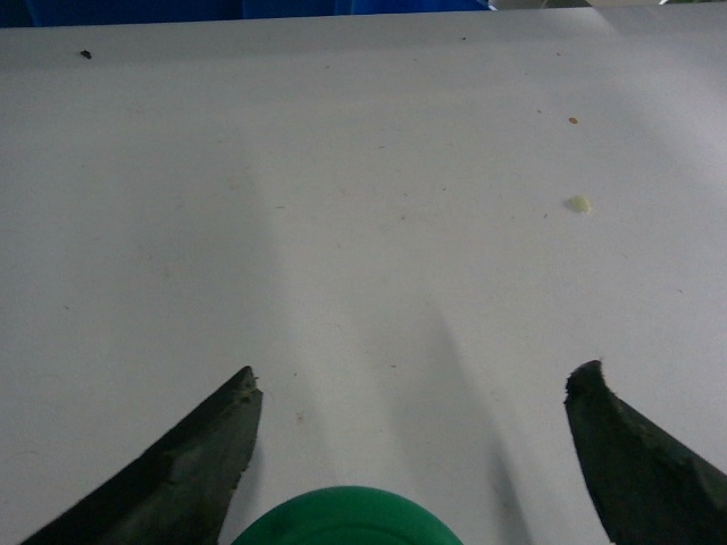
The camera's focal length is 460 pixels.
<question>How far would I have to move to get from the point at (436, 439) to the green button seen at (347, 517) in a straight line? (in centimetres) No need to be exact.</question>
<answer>Roughly 6 cm</answer>
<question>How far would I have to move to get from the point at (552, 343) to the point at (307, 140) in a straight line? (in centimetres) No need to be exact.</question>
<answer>Roughly 13 cm</answer>
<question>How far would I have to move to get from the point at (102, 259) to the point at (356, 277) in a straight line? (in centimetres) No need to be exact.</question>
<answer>Roughly 8 cm</answer>
